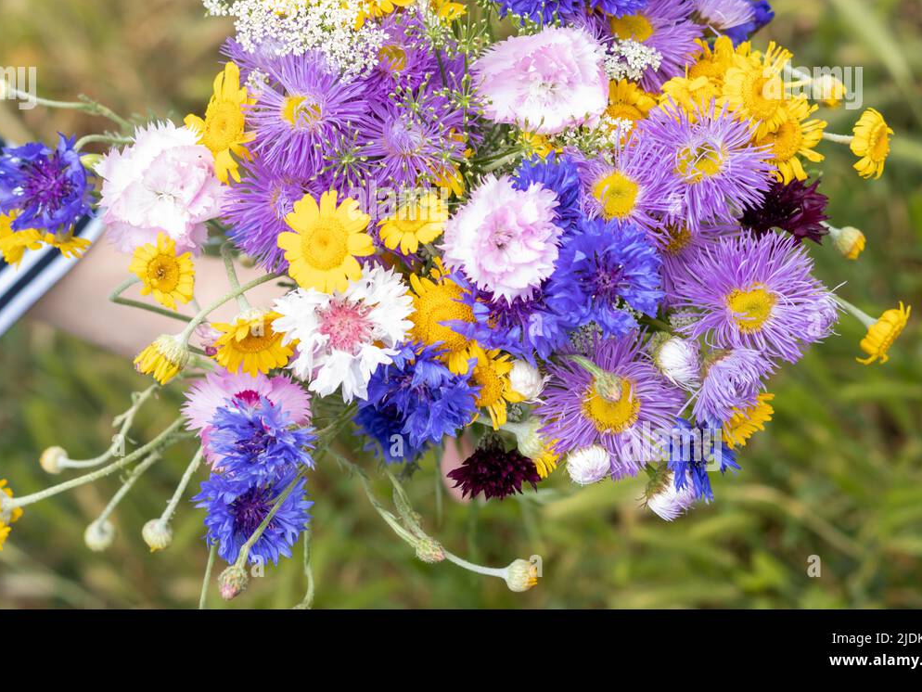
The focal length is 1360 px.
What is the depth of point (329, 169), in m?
0.409
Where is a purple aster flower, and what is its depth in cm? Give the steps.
Position in the image: (755, 295)
Opposite edges: (678, 275), (827, 313)
Apparent size = sqrt((827 - 678)^2 + (313 - 275)^2) = 154 px
Real size: about 4.7 cm
Depth = focal length * real size / apparent size = 1360 * 4.7 / 154 = 41.5 cm
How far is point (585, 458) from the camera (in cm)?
40.9
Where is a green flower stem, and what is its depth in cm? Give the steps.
Position in the image: (104, 470)
Opposite edges: (7, 506), (185, 434)
Apparent size = sqrt((185 - 7)^2 + (506 - 434)^2) = 192 px
Real size: about 6.0 cm
Depth = focal length * real size / apparent size = 1360 * 6.0 / 192 = 42.5 cm
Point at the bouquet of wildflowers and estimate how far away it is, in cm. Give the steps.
Position in the image: (463, 215)
Opposite edges: (7, 259), (876, 114)
Apparent size = sqrt((876 - 7)^2 + (259 - 114)^2) = 881 px
Real size: about 26.6 cm
Depth = focal length * real size / apparent size = 1360 * 26.6 / 881 = 41.1 cm
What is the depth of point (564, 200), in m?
0.397
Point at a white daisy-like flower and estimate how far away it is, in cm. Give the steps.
Position in the image: (345, 331)
Opposite edges: (289, 366), (408, 291)
Apparent size = sqrt((408 - 289)^2 + (366 - 291)^2) = 141 px
Real size: about 4.1 cm
Depth = focal length * real size / apparent size = 1360 * 4.1 / 141 = 39.5 cm
